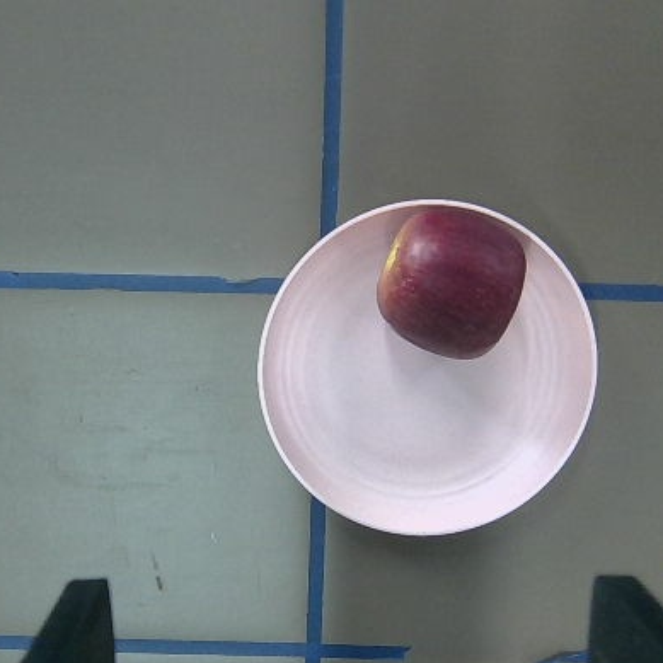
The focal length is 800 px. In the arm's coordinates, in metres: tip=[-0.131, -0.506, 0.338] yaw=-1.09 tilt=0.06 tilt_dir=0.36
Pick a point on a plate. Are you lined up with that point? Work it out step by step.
Plate: at (416, 442)
Spot straight below the gripper: (320, 388)
Gap right in the image ≈ 0.059 m
Gap up in the image ≈ -0.034 m
Image right, in the arm's axes = (cos(yaw), sin(yaw)) = (cos(-1.09), sin(-1.09)) = (0.462, -0.887)
Image up, in the arm's axes = (-sin(yaw), cos(yaw)) = (0.887, 0.462)
Move = gap right × image right + gap up × image up = 0.059 × (0.462, -0.887) + (-0.034) × (0.887, 0.462) = (-0.003, -0.068) m
Target = tip + move = (-0.131, -0.506) + (-0.003, -0.068) = (-0.134, -0.574) m
Distance to move = √((-0.003)² + (-0.068)²) = 0.068 m
Lined up (within 0.02 m)? 0.068 ≥ 0.02, so no
